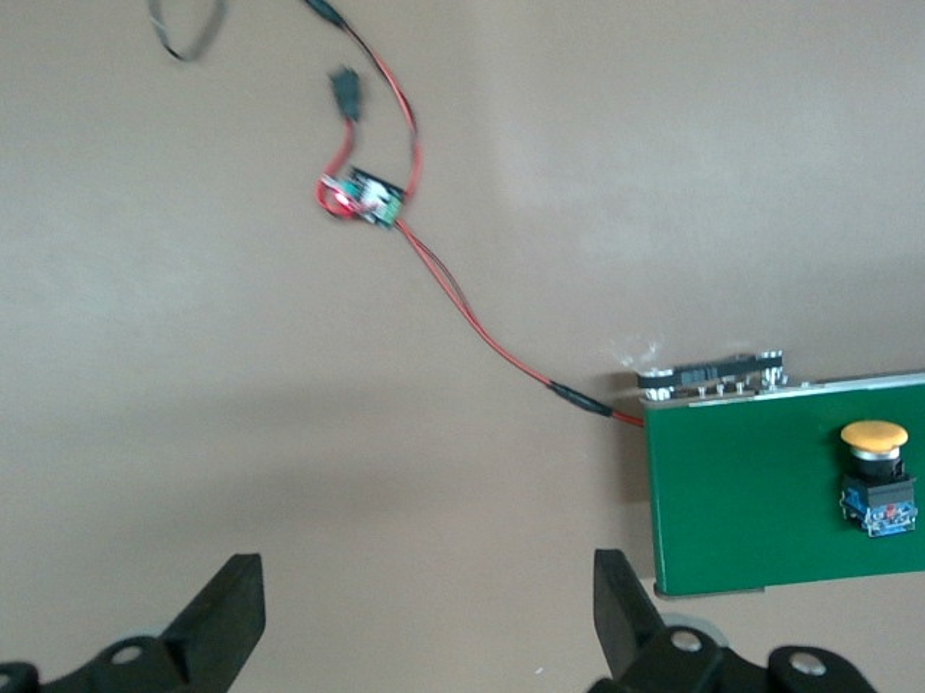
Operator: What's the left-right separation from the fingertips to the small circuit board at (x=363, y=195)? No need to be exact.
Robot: 7 centimetres left
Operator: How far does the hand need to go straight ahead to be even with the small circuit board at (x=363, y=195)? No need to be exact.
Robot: roughly 31 centimetres
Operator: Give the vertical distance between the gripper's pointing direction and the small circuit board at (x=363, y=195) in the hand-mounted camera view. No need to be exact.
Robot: 16 centimetres up
